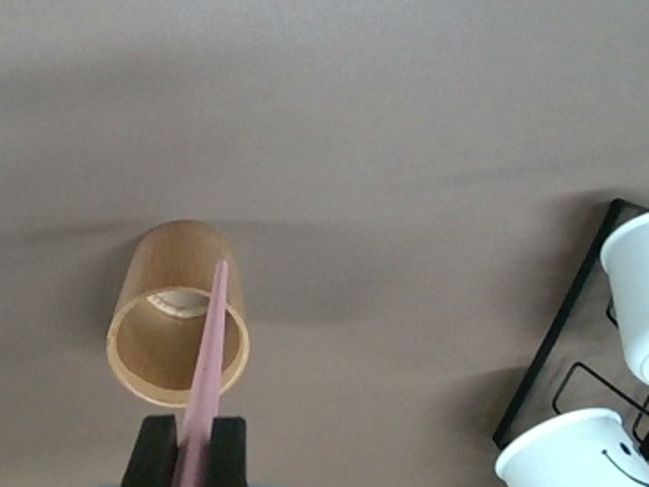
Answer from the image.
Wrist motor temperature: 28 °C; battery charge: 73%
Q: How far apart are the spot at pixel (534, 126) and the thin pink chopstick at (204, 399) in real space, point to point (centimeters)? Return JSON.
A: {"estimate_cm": 41.6}
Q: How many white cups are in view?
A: Two white cups are in view, both partly cut off.
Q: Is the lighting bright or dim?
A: Fairly dim and soft
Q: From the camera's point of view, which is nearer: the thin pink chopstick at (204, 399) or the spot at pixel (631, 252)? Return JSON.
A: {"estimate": "thin pink chopstick at (204, 399)"}
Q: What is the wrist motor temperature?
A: 28 °C
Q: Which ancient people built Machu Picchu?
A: The Inca built Machu Picchu.
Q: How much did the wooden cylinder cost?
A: I can't tell its price from the photo.
